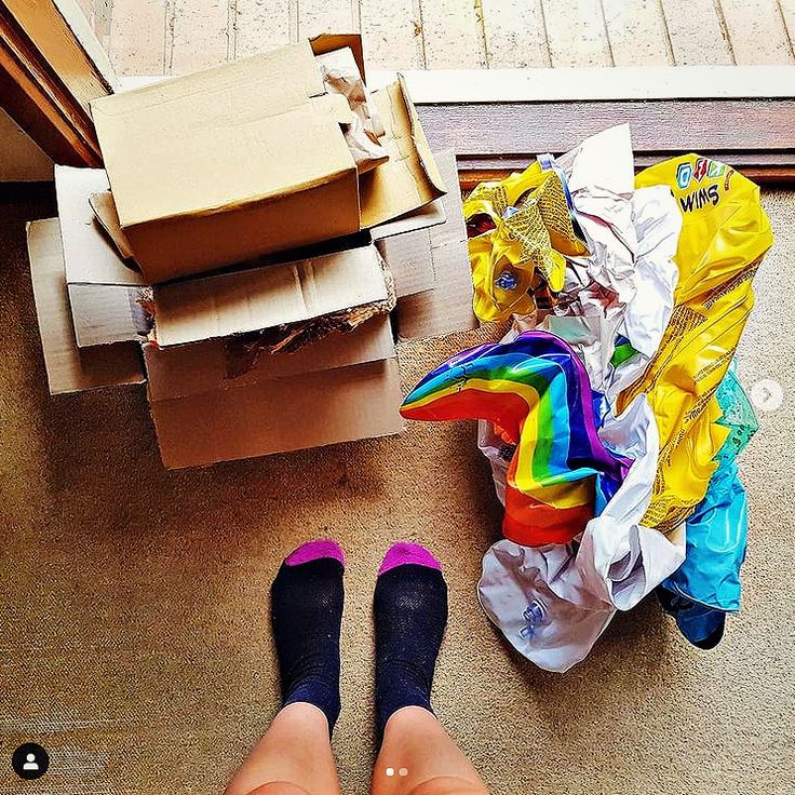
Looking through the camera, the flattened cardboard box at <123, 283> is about 158 centimeters away.
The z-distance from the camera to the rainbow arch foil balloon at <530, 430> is 166 centimeters.
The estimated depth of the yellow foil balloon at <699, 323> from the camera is 178 centimeters.
